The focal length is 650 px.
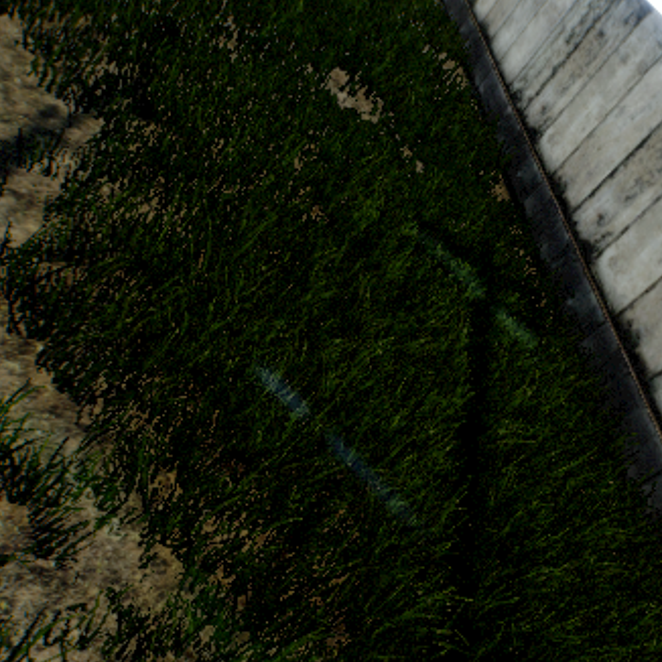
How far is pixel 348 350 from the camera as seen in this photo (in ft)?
19.5

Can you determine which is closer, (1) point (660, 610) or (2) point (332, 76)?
(1) point (660, 610)

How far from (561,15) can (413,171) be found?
6.12m

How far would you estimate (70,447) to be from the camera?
14.4ft

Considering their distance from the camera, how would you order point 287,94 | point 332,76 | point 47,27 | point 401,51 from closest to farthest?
point 47,27 → point 287,94 → point 332,76 → point 401,51

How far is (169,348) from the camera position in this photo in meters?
4.90

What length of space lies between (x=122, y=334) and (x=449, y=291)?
3.99 m

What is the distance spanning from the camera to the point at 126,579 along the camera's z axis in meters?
4.00

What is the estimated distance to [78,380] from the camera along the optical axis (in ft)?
14.8

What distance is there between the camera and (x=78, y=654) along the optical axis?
361 centimetres

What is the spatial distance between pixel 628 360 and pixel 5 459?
7.08m

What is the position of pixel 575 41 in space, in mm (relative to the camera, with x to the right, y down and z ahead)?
(4758, -5551, 12181)

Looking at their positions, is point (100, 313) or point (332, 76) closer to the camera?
point (100, 313)

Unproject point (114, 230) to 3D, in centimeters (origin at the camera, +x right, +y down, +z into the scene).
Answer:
(-162, -76, 532)

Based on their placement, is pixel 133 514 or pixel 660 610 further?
pixel 660 610

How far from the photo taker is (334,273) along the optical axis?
21.7 feet

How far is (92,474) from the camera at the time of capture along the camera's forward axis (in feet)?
13.2

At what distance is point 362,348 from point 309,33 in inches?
284

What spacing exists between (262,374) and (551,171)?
8.23 meters

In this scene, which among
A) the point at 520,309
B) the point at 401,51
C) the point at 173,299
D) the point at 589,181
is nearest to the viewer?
the point at 173,299

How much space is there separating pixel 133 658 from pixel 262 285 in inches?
130

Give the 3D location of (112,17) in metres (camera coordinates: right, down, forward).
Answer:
(-2.52, -3.72, 8.33)

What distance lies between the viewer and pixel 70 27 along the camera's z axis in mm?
7186
